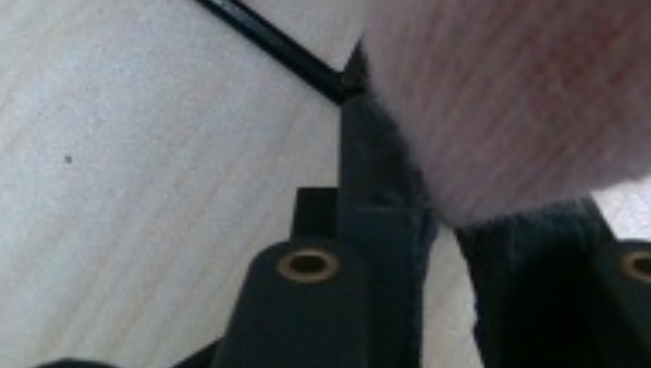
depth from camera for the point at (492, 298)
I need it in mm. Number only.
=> 82
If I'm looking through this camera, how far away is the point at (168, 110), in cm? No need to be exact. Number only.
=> 13
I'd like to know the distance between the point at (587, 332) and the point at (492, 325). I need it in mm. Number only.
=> 11
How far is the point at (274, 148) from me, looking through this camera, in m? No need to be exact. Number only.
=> 0.13
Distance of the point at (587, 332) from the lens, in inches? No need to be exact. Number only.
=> 3
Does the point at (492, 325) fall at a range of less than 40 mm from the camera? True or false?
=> false
